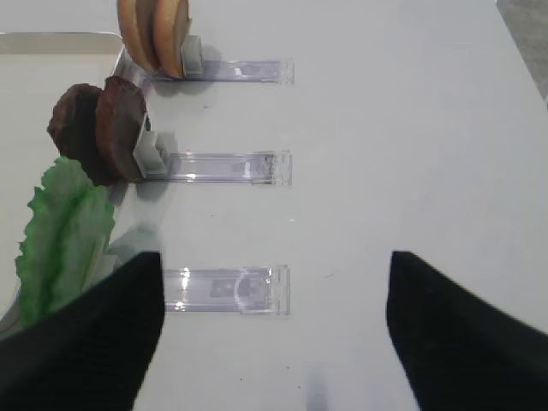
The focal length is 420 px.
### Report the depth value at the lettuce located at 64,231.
Estimated at 24.2 centimetres.

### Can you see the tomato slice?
No.

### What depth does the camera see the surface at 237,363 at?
Estimated at 28.5 centimetres.

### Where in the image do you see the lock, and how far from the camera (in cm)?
I don't see any lock in this image.

